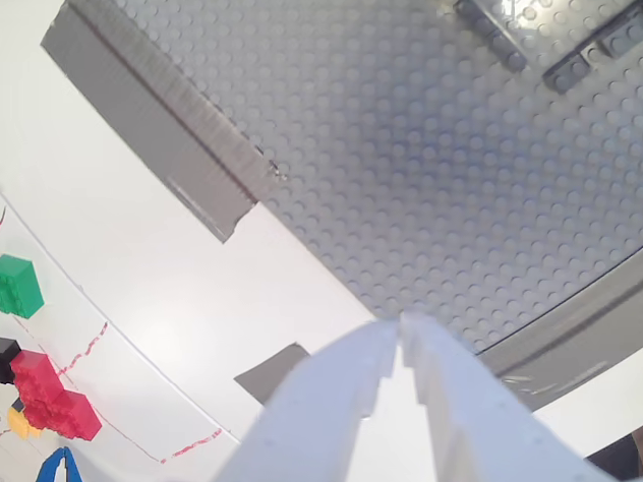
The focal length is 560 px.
Need the closer of the spot at pixel (607, 273) and the spot at pixel (603, 109) to the camera. spot at pixel (603, 109)
If I drew a straight line from the spot at pixel (176, 102) to the spot at pixel (297, 215), how long would it be, in cm? 7.1
Estimate, in the real 3D scene, the distance from the spot at pixel (486, 119) to the spot at pixel (607, 273). I need it in cm. 8.3
